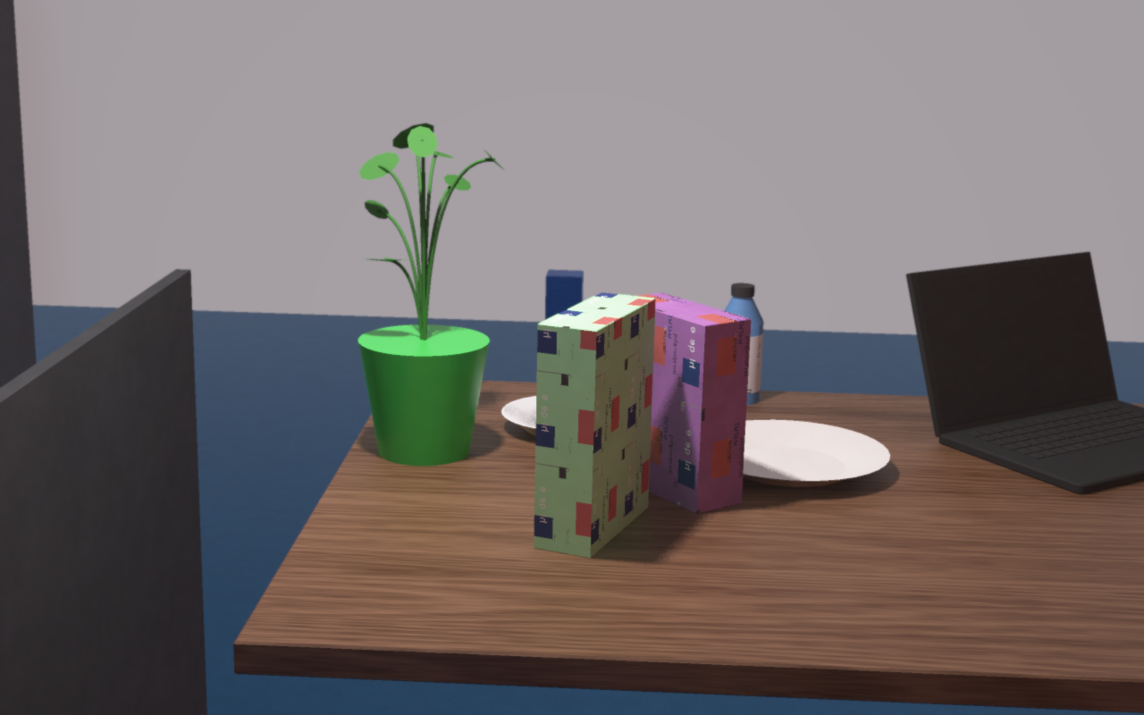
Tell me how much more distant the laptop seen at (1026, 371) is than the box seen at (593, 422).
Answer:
Roughly 0.50 meters.
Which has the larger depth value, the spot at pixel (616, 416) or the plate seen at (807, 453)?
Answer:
The farther one is the plate seen at (807, 453).
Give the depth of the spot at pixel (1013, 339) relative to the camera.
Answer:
It's roughly 1.99 meters from the lens.
